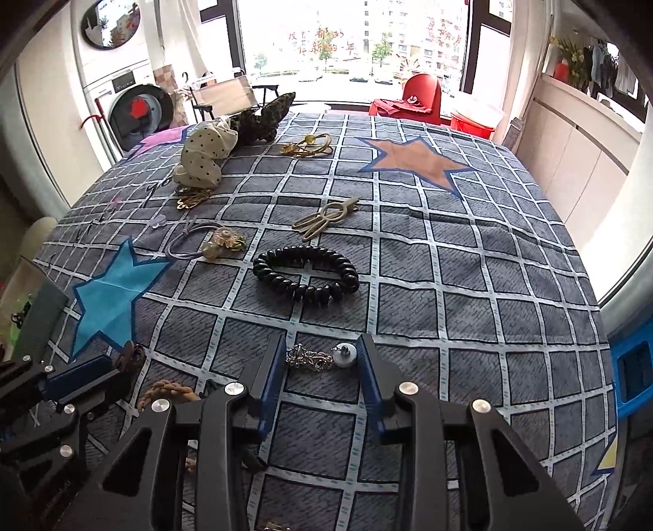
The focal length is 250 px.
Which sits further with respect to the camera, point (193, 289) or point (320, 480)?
point (193, 289)

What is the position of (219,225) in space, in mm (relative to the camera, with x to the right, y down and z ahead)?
(-80, -43, 188)

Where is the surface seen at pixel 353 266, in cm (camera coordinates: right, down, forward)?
(2.0, -0.8, 14.8)

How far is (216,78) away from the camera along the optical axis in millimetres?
1206

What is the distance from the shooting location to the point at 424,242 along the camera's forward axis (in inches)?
6.69

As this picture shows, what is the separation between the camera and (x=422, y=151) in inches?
10.46

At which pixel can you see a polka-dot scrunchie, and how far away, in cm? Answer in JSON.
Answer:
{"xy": [204, 157], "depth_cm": 21.1}

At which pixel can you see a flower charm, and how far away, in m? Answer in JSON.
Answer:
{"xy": [226, 237], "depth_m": 0.169}

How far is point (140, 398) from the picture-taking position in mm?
108

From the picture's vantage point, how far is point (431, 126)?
0.325m

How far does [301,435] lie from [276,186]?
19.8 centimetres

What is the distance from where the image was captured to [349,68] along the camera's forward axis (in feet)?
4.578

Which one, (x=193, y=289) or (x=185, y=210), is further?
(x=185, y=210)

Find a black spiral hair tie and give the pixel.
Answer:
[306, 278]

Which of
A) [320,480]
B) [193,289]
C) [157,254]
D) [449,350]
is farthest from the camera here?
[157,254]

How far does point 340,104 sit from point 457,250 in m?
1.877

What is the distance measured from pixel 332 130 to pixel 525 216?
0.272m

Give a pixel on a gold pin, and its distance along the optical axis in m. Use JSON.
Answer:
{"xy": [327, 217], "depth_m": 0.186}

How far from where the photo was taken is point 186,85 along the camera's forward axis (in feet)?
3.912

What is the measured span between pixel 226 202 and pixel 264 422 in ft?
0.636

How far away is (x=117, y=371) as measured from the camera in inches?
4.17
